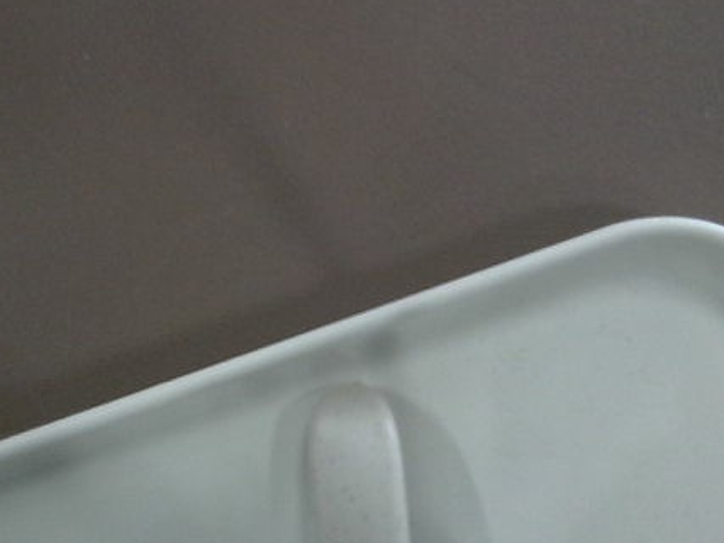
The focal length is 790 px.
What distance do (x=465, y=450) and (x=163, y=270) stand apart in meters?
0.070

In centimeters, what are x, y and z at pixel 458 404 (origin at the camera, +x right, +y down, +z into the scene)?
(1.9, 2.7, 15.8)

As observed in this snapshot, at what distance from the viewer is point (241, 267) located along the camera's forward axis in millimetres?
157

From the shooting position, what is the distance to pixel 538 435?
0.522ft

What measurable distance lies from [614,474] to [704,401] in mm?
23

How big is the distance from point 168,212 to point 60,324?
3.1 cm

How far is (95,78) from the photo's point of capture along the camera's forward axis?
0.153 meters

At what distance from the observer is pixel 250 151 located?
0.155 m

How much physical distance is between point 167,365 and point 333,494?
0.138 ft

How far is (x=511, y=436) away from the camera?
0.522 ft

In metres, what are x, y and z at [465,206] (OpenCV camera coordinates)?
(0.021, -0.013, 0.158)

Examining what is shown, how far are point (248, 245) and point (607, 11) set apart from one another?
0.278ft

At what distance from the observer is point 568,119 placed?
0.158 meters

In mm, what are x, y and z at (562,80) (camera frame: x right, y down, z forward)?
(40, -38, 157)

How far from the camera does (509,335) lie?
158 millimetres

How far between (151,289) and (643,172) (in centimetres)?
10.1

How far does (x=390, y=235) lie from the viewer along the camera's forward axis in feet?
0.517

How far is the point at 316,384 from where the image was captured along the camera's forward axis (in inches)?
6.18
